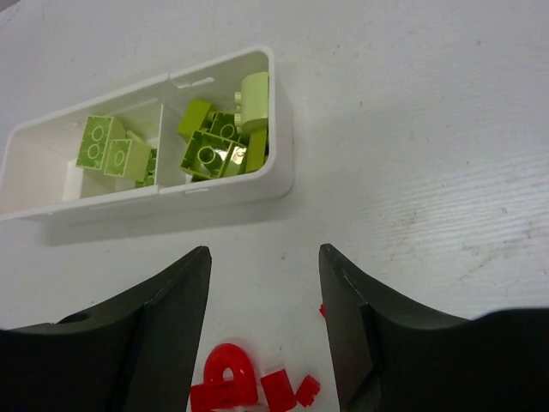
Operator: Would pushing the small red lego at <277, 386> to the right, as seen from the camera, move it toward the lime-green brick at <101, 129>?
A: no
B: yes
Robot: A
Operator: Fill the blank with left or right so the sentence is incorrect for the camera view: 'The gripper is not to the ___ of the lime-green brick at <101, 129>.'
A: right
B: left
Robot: A
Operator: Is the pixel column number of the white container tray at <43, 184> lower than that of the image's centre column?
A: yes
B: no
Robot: A
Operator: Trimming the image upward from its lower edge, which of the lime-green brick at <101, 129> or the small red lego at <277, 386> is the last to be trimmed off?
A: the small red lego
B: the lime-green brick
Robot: B
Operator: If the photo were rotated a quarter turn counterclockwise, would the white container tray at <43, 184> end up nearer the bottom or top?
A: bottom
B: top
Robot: A
